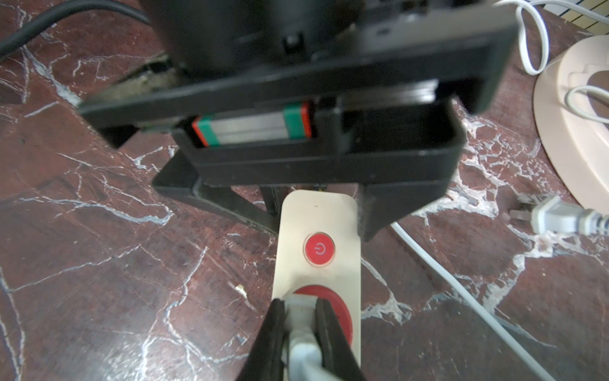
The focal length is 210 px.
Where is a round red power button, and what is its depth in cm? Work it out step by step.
Location: (319, 248)
Edge pixels: (308, 237), (330, 260)
Apparent size = √((330 − 308)² + (260 − 237)²) = 32 px
Real size ≈ 1.6 cm
Depth = focal length × real size / apparent size = 210 × 1.6 / 32 = 10.5 cm
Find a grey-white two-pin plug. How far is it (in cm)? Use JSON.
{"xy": [550, 214], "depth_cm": 14.5}
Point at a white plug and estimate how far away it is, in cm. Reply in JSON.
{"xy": [303, 343], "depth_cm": 6.7}
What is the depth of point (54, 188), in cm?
14.0
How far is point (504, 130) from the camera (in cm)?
19.4
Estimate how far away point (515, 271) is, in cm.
15.8
